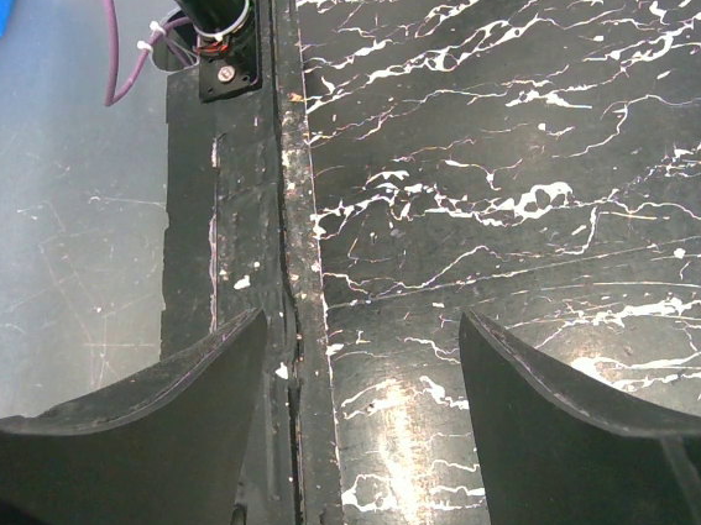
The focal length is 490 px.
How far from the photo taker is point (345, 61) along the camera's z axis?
0.46 meters

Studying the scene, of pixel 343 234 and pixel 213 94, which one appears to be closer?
pixel 343 234

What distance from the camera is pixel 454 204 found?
38.0cm

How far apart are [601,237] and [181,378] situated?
0.32 m

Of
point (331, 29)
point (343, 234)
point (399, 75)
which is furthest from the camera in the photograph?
point (331, 29)

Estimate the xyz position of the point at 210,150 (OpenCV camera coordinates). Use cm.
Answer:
(-13.8, -11.1, 48.2)

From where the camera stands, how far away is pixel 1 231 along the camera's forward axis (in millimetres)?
549

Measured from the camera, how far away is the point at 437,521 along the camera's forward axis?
31.6 centimetres

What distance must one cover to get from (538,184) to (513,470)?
0.30m

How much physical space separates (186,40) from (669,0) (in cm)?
47.1

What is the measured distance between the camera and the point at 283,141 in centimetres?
46.6

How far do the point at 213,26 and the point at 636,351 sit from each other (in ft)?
1.57

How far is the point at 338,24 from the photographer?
479mm

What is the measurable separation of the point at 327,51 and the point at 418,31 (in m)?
0.09

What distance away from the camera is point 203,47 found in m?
0.51

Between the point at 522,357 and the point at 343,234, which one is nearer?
the point at 522,357

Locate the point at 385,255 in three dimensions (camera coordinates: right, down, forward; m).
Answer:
(0.028, -0.006, 0.387)

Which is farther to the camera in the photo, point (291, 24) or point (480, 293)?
point (291, 24)

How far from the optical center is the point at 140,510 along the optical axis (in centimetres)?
7.0

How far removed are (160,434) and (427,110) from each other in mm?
385

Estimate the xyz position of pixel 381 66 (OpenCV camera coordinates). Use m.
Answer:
(0.029, -0.182, 0.445)

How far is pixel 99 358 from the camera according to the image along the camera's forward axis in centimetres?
44.8

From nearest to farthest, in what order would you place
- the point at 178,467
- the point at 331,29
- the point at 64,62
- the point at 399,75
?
the point at 178,467 → the point at 399,75 → the point at 331,29 → the point at 64,62
